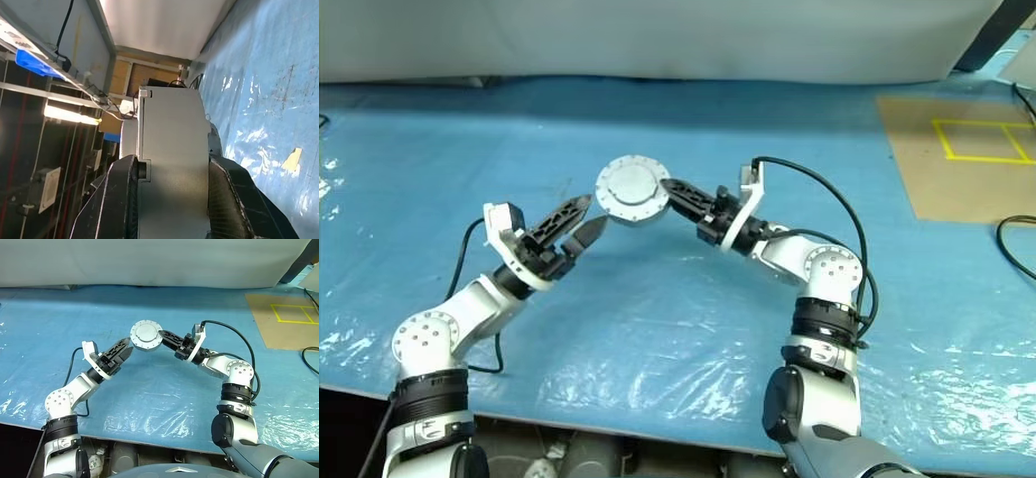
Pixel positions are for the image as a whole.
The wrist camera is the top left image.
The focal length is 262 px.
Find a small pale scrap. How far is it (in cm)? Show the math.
Pixel: (292, 161)
Opposite edges: (288, 170), (295, 148)
Size in the image = sqrt((295 - 288)^2 + (170 - 148)^2) = 23 px
Physical size: about 2.4 cm
Depth = focal length * physical size / size in the image = 262 * 2.4 / 23 = 27.3 cm
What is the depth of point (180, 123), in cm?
9.8
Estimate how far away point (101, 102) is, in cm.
136.8
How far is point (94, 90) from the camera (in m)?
1.10
